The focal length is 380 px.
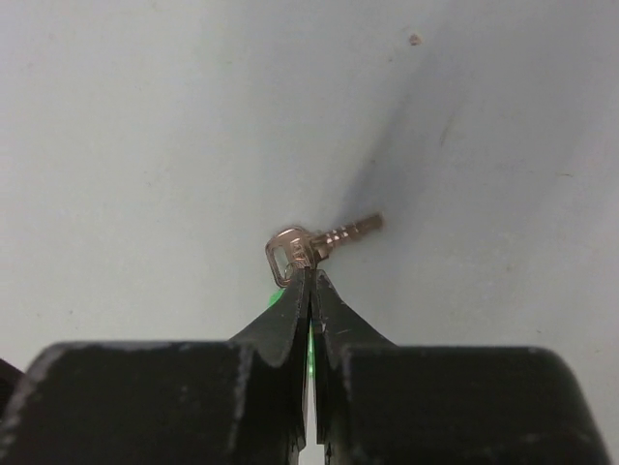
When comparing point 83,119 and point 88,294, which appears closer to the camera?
point 83,119

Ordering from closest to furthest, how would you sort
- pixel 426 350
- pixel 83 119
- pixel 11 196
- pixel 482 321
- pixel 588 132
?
pixel 426 350 → pixel 588 132 → pixel 482 321 → pixel 83 119 → pixel 11 196

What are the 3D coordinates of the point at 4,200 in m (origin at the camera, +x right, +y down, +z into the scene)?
(-0.166, -0.019, 0.200)

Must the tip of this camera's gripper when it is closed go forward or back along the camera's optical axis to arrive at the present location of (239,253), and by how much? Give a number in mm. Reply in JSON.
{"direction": "forward", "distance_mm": 24}

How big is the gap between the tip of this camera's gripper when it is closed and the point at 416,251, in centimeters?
4.5

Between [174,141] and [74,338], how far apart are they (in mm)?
128

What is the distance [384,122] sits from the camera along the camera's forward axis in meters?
0.15

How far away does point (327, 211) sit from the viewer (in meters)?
0.16

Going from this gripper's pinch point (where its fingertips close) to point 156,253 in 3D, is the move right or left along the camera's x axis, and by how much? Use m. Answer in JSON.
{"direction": "left", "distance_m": 0.076}

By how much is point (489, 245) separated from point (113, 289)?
0.18 m

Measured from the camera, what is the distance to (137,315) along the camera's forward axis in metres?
0.20

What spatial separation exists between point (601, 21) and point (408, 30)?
6.3 cm

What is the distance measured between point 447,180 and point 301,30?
0.08 meters

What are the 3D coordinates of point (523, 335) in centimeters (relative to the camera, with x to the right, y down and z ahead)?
(8.6, 4.1, 15.4)

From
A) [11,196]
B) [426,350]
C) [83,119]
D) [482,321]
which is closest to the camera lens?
[426,350]

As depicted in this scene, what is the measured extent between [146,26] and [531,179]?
0.558ft

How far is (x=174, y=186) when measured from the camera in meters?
0.17

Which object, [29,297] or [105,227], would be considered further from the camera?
[29,297]

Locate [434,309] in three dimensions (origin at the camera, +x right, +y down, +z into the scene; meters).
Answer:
(0.051, 0.032, 0.160)

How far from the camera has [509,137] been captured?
13.9 centimetres

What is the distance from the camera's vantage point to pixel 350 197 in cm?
15.7

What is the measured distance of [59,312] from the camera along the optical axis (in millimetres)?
208

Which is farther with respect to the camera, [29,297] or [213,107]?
[29,297]

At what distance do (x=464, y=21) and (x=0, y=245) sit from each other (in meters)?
0.25

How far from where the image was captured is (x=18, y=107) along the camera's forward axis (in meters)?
0.18

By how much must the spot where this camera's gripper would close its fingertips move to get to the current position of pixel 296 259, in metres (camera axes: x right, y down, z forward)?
(-0.006, -0.006, 0.017)

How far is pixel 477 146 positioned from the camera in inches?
5.60
